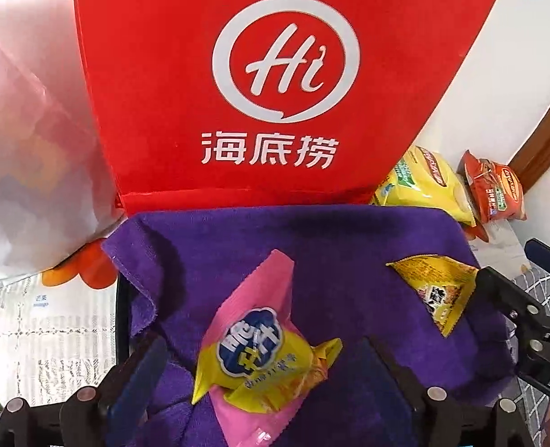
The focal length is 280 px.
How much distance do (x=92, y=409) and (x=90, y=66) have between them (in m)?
0.15

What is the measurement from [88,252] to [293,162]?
0.19 m

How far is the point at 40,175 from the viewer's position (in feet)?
0.45

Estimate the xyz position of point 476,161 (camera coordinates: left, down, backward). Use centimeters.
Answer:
(-34.5, -12.0, -37.9)

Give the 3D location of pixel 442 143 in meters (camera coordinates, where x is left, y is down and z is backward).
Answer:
(-0.260, -0.134, -0.366)

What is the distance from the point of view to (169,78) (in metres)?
0.13

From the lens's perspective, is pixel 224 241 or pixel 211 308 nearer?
pixel 211 308

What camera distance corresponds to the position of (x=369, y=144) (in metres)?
0.20

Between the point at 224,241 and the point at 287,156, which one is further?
the point at 224,241

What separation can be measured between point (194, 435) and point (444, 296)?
0.23 metres

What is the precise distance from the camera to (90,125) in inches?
7.42

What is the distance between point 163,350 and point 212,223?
0.418ft

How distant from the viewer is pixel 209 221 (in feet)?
0.69

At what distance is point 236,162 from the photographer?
19.2 centimetres

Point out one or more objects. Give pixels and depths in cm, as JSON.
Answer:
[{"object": "purple towel", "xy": [312, 242], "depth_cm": 24.6}, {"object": "red paper bag", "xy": [280, 84], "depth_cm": 14.9}]

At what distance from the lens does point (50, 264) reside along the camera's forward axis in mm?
179

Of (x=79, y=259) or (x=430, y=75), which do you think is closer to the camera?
(x=430, y=75)

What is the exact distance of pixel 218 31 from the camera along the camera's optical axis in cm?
11.5
